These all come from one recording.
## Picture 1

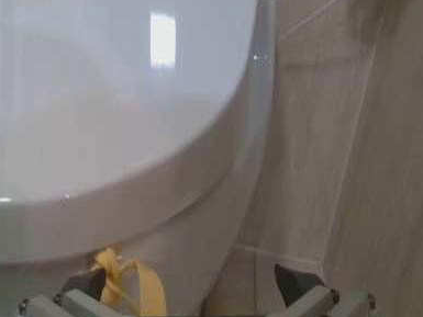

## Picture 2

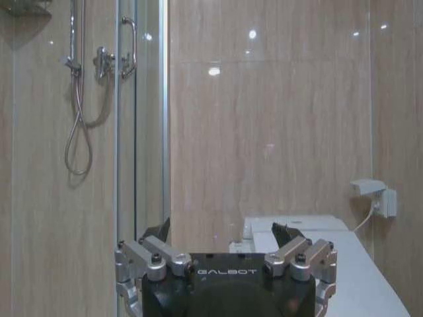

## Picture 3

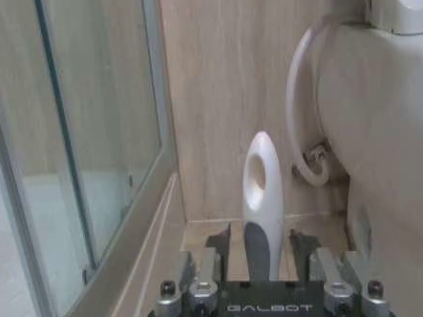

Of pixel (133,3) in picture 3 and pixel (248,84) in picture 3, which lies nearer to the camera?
pixel (133,3) in picture 3

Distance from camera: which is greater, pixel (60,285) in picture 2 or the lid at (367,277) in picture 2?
pixel (60,285) in picture 2

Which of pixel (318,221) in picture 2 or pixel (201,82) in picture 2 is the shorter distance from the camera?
pixel (318,221) in picture 2

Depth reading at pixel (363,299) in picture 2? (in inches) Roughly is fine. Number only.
22

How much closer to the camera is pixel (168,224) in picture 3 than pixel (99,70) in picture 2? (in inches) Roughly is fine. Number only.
14

